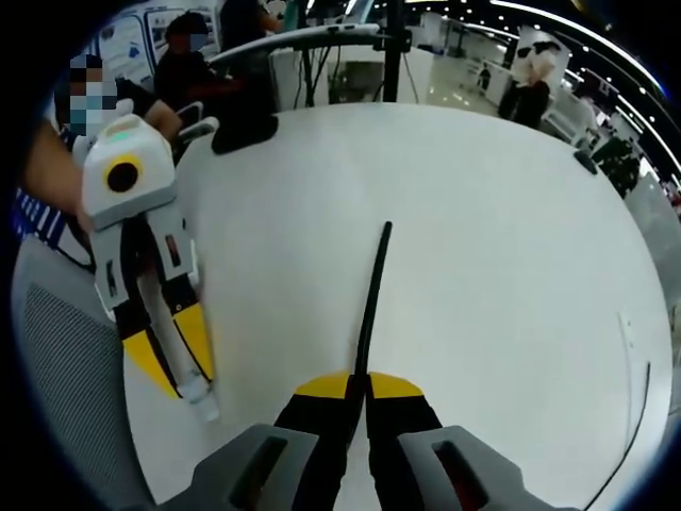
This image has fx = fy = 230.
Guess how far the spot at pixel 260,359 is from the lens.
Around 12.8 cm.

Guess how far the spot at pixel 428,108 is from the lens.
Around 31.6 cm.

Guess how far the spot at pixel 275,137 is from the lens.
Around 25.4 cm.

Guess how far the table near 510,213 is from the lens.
Around 19.4 cm.

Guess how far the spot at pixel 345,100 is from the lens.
Around 167.4 cm.

